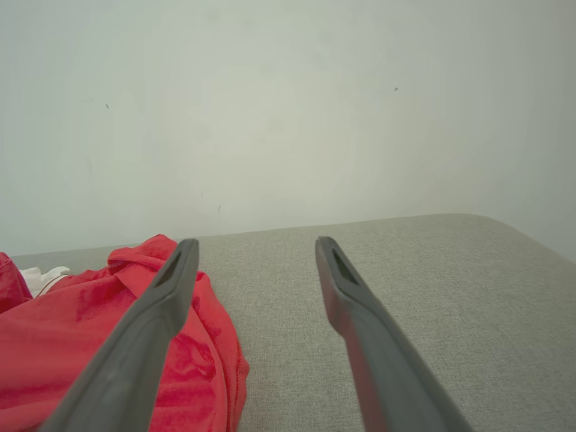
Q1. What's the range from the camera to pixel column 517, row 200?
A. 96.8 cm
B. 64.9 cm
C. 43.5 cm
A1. B. 64.9 cm

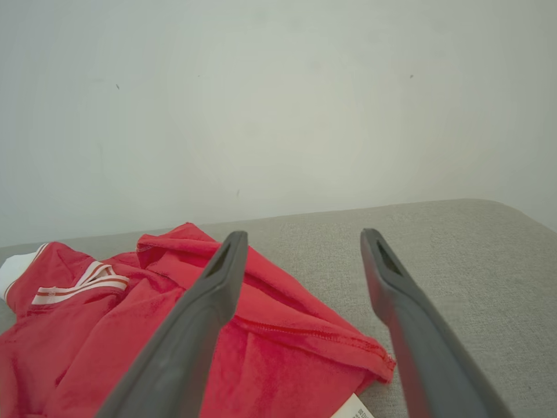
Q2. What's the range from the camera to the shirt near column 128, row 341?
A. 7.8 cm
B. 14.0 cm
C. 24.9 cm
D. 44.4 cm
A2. C. 24.9 cm

